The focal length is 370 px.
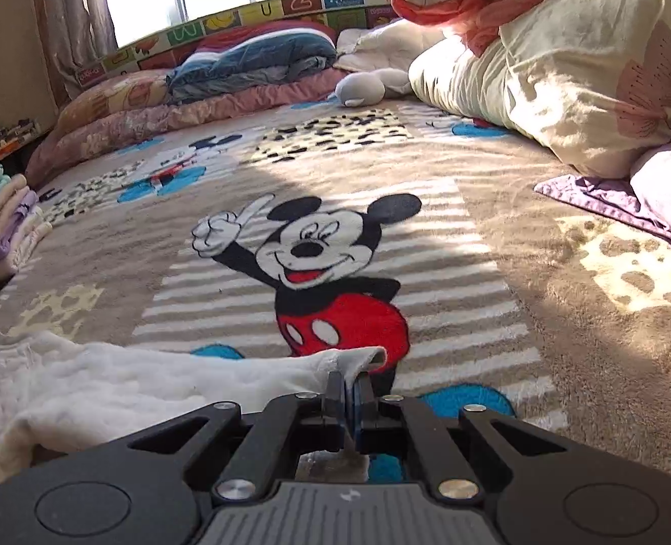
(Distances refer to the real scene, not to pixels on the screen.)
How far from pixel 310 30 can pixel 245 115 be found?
391mm

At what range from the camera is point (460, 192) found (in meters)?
0.37

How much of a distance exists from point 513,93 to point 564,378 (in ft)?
1.29

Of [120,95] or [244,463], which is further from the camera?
[120,95]

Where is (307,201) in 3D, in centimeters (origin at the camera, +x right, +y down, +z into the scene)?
(-3.1, -7.8, 40.9)

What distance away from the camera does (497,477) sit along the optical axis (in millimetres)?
61

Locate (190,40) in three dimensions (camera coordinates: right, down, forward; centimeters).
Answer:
(-62.6, -99.8, 131.2)

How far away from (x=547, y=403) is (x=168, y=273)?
1.077 ft

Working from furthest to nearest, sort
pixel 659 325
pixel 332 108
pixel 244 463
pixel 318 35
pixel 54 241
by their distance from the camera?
pixel 318 35 → pixel 332 108 → pixel 54 241 → pixel 659 325 → pixel 244 463

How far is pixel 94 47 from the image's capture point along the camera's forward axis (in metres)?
1.25

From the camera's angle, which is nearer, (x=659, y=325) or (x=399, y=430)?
(x=399, y=430)

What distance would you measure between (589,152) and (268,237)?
35.8 cm

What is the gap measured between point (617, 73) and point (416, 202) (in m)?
0.30

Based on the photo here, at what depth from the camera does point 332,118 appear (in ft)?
2.41

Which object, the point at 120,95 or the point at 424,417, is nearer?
the point at 424,417

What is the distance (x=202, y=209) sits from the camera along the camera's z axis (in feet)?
1.47

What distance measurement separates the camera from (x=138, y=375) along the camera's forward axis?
18.8 cm

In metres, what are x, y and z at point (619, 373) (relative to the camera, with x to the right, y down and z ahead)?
(0.163, 0.056, 0.166)

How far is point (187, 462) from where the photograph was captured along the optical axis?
61 mm

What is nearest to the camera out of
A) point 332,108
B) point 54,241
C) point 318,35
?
point 54,241

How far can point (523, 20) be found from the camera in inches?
15.96

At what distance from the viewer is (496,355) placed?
198 mm

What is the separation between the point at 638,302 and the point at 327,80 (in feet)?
3.41
